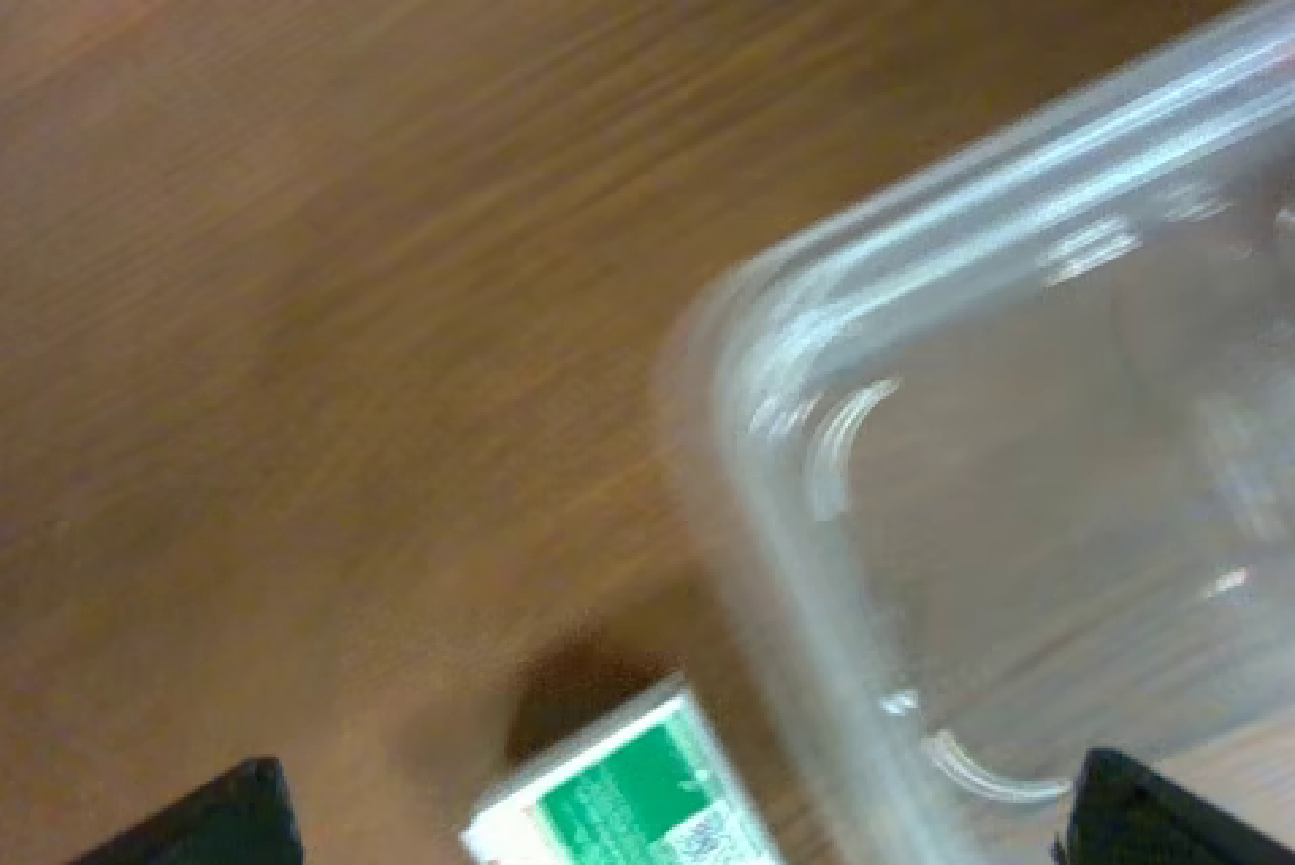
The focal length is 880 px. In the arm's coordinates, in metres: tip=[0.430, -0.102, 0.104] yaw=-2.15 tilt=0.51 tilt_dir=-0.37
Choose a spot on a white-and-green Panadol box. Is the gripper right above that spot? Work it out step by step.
White-and-green Panadol box: pixel (619, 841)
Spot straight below the gripper: (742, 657)
Gap right in the picture ≈ -0.024 m
Gap up in the picture ≈ -0.033 m
Picture right, in the arm's axes = (cos(yaw), sin(yaw)) = (cos(-2.15), sin(-2.15)) = (-0.547, -0.837)
Picture up, in the arm's axes = (-sin(yaw), cos(yaw)) = (0.837, -0.547)
Move = gap right × picture right + gap up × picture up = -0.024 × (-0.547, -0.837) + (-0.033) × (0.837, -0.547) = (-0.014, 0.038) m
Goal = tip + move = (0.430, -0.102) + (-0.014, 0.038) = (0.416, -0.064) m
Length of the move = √((-0.014)² + 0.038²) = 0.040 m
Lined up (within 0.02 m)? 0.040 ≥ 0.02, so no
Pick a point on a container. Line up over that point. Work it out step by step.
Container: pixel (1117, 497)
Spot straight below the gripper: (742, 657)
Gap right in the picture ≈ 0.084 m
Gap up in the picture ≈ 0.038 m
Picture right, in the arm's axes = (cos(yaw), sin(yaw)) = (cos(-2.15), sin(-2.15)) = (-0.547, -0.837)
Picture up, in the arm's axes = (-sin(yaw), cos(yaw)) = (0.837, -0.547)
Move = gap right × picture right + gap up × picture up = 0.084 × (-0.547, -0.837) + 0.038 × (0.837, -0.547) = (-0.014, -0.091) m
Goal = tip + move = (0.430, -0.102) + (-0.014, -0.091) = (0.416, -0.193) m
Length of the move = √((-0.014)² + (-0.091)²) = 0.092 m
Lined up before the move (within 0.02 m)? 0.092 ≥ 0.02, so no
